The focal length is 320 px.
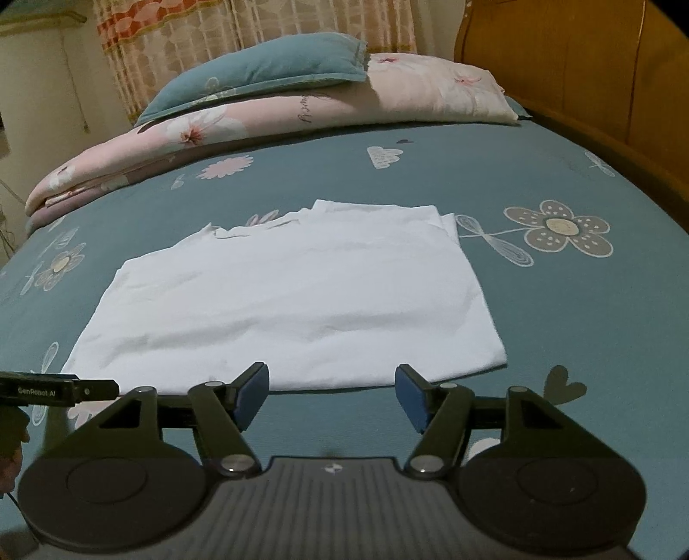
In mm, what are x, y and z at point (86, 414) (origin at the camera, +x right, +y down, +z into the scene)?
(-253, 121, 241)

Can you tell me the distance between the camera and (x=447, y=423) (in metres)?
0.07

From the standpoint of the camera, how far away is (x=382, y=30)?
5.371 ft

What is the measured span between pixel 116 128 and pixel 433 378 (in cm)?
295.5

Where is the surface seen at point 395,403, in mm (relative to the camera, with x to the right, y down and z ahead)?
(45, 76, 217)

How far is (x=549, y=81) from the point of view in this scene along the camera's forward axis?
0.59m

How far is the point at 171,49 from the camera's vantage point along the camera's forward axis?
161.5 centimetres

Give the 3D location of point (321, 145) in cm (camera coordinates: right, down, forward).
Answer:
(-2.6, -35.5, 69.9)

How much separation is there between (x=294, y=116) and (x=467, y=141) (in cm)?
42.5

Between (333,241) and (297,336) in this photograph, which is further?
(333,241)

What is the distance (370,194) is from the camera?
0.46 m

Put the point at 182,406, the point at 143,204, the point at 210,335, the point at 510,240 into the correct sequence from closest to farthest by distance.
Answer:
the point at 182,406 → the point at 210,335 → the point at 510,240 → the point at 143,204

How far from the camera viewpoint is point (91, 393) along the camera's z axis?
0.20 metres

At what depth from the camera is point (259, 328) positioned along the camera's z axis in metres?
0.28

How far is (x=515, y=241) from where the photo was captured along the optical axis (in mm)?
328

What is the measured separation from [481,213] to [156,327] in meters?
0.42

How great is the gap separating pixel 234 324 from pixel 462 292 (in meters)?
0.21

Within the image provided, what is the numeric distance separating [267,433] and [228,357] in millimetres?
84

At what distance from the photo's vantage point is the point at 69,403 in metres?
0.17

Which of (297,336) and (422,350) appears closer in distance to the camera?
(422,350)

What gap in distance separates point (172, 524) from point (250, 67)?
92.2cm

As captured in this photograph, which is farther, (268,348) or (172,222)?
(172,222)

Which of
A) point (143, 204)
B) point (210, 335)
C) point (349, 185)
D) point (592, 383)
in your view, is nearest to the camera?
point (592, 383)
